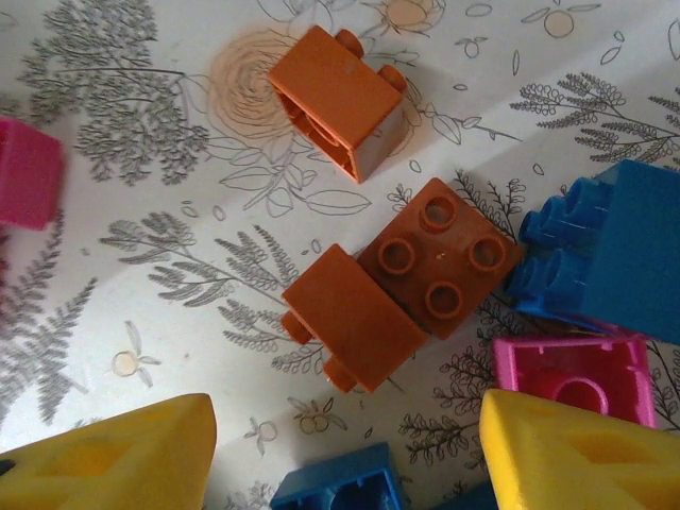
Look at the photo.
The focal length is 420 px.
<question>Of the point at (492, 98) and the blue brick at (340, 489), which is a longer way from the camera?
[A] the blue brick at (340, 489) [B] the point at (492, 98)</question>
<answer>[B]</answer>
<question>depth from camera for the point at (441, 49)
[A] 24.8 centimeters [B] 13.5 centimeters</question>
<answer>[B]</answer>
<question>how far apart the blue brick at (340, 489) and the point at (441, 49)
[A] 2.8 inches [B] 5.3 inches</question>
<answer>[B]</answer>
